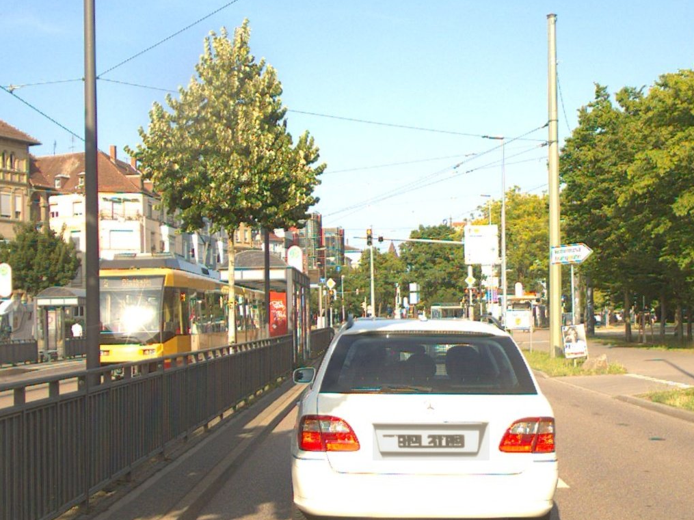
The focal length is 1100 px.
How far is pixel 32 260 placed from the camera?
80377 mm

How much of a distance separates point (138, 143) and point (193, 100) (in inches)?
46.7

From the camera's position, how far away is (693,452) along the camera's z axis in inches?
477

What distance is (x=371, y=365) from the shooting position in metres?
6.64

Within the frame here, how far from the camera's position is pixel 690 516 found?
8.37 meters

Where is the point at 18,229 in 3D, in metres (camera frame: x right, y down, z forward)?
(-23.80, -2.03, 81.22)

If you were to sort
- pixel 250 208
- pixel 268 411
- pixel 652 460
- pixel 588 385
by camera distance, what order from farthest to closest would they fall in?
pixel 588 385
pixel 250 208
pixel 268 411
pixel 652 460

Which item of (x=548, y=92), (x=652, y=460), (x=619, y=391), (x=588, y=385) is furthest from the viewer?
(x=548, y=92)

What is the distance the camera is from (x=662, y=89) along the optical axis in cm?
3875

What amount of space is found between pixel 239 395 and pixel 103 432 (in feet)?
27.5

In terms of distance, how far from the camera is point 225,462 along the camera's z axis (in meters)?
10.7

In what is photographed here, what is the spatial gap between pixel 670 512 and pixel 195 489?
12.6 ft

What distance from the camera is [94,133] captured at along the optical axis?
8728 mm

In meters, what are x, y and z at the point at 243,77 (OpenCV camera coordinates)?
(-1.86, -3.10, 20.01)

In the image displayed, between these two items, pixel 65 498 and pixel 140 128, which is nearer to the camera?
pixel 65 498

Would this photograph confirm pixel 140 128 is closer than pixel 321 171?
Yes

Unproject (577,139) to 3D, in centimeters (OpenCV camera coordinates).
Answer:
(1096, -546, 5242)

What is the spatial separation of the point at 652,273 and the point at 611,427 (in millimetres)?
30120

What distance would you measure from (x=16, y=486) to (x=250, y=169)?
13.5m

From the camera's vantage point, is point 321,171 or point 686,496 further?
point 321,171

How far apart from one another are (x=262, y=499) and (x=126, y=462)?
117 centimetres

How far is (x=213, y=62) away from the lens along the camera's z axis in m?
20.1

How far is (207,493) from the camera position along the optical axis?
9015 mm
